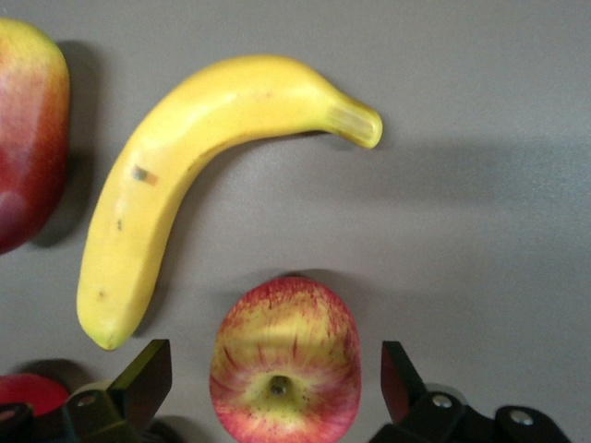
**Question:** Point 32,201 closer than the apple @ 284,369?
a: Yes
b: No
**Answer:** b

**Question:** Tell me how far into the scene the banana @ 185,175 sits, measured from the camera.
a: 28 millimeters
b: 92 millimeters
c: 51 millimeters
d: 168 millimeters
**Answer:** d

**Question:** What is the direct line distance between the apple @ 284,369 and the banana @ 185,175?
a: 97 millimeters
b: 176 millimeters
**Answer:** a

**Question:** Report the depth value at point 190,328.
a: 214 millimeters
b: 139 millimeters
**Answer:** a

**Question:** In this picture, how far from the camera is point 8,175?
a: 166 millimeters
b: 1503 millimeters
c: 721 millimeters
d: 346 millimeters
**Answer:** a

